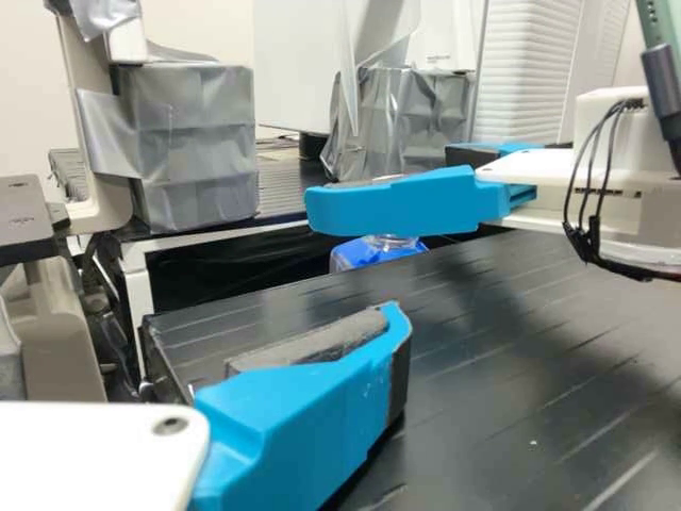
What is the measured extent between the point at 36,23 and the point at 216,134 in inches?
30.49

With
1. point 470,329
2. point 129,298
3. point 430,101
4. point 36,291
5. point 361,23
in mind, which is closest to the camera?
point 470,329

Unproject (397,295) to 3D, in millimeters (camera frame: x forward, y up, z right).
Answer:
(253, -22, 31)

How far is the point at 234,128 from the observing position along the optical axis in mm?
343

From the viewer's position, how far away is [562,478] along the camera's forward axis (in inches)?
5.43

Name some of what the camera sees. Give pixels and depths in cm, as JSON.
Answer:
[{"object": "bottle", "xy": [378, 252], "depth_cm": 33.1}]

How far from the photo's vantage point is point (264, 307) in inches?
9.36

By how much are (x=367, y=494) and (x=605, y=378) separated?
4.48 inches

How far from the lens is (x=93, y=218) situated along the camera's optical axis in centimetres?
32.7

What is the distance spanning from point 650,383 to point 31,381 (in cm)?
34.8

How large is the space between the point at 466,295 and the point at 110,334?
337mm

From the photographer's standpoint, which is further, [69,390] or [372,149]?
[372,149]

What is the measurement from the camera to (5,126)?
2.878ft

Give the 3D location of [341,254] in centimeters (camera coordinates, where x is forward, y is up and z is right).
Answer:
(35.2, 0.1, 0.0)

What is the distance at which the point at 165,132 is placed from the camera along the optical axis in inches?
12.50

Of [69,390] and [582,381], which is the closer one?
[582,381]

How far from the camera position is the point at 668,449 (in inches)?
5.91

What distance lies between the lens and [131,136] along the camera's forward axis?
30.9 cm
